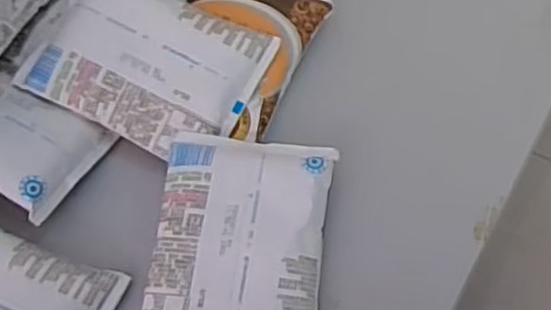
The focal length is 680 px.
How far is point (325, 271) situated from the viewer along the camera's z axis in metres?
0.375

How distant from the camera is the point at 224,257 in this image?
0.370 m

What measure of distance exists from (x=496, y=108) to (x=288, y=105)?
13.1cm

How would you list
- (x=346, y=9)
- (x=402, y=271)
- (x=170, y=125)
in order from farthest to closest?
(x=346, y=9), (x=170, y=125), (x=402, y=271)

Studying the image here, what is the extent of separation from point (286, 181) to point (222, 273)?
2.43 inches

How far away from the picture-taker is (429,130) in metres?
0.418

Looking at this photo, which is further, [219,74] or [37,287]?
[219,74]

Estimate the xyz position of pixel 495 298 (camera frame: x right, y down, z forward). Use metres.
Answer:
(0.396, 0.258, 1.179)

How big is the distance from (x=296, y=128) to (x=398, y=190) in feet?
0.247

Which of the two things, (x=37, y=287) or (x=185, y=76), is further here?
(x=185, y=76)

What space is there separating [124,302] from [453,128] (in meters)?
0.220

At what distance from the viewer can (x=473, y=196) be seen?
386 millimetres

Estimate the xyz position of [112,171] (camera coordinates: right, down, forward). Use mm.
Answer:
(-98, 11, 430)

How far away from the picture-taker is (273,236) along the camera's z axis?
0.369 m

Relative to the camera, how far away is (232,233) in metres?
0.375

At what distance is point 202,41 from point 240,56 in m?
0.024

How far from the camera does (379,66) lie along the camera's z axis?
0.456 m

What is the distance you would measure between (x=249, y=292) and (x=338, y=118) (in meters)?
0.130

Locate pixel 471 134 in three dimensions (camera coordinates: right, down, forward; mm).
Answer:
(121, -13, 409)

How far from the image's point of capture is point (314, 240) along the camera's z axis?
1.227ft

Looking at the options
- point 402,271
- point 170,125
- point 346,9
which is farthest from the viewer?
point 346,9

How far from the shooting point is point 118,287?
1.276 ft

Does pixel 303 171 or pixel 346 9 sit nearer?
pixel 303 171
